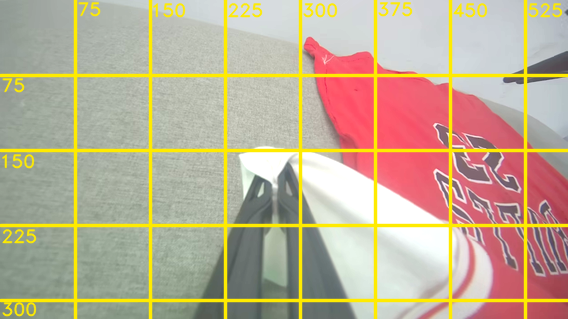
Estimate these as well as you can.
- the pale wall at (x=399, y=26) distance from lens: 496 mm.
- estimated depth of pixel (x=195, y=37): 261 mm.
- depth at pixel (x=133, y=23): 252 mm.
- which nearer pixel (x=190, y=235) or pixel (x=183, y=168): Pixel (x=190, y=235).
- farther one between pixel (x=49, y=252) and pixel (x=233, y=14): Pixel (x=233, y=14).
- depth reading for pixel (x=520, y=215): 194 mm.
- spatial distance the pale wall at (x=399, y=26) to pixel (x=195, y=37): 475 mm.
